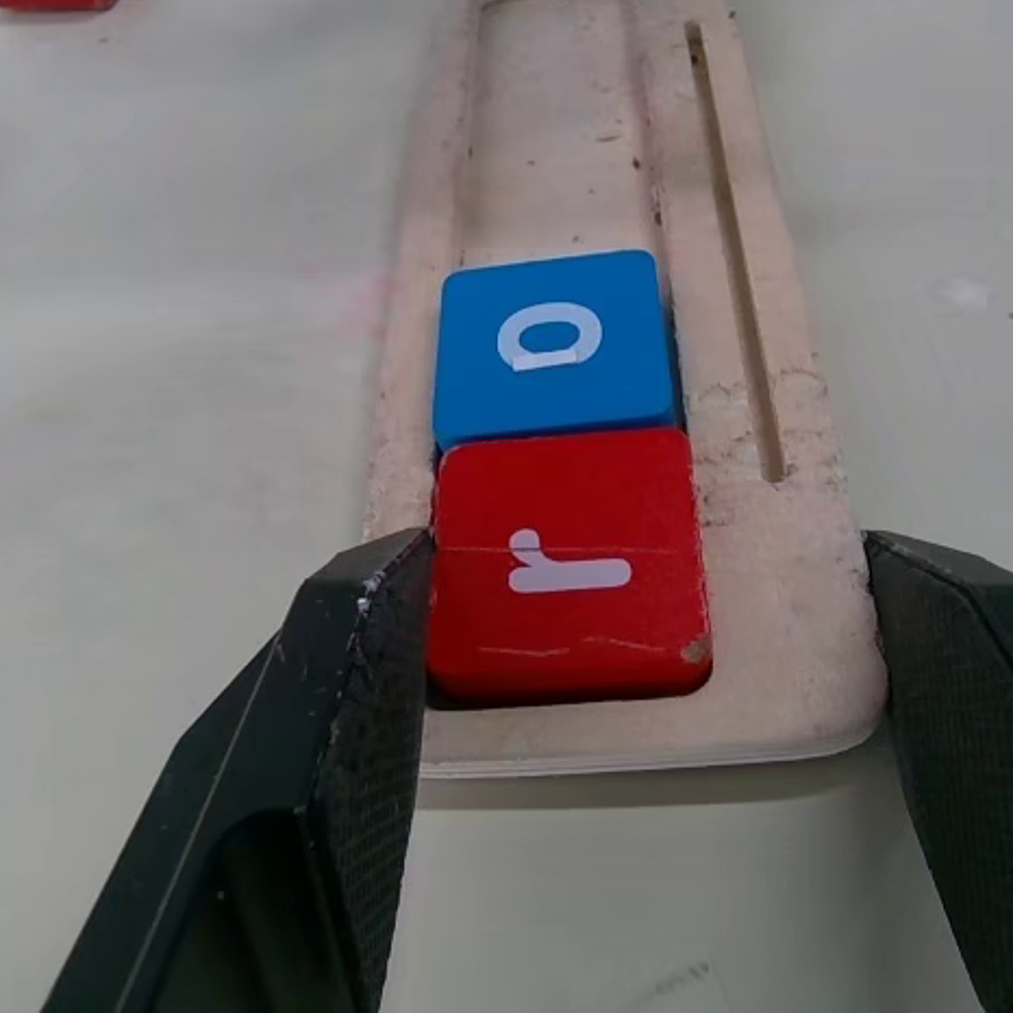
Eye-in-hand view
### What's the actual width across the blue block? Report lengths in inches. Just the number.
1.2

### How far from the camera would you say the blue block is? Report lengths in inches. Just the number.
4.4

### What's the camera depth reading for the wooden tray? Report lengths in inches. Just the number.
6.0

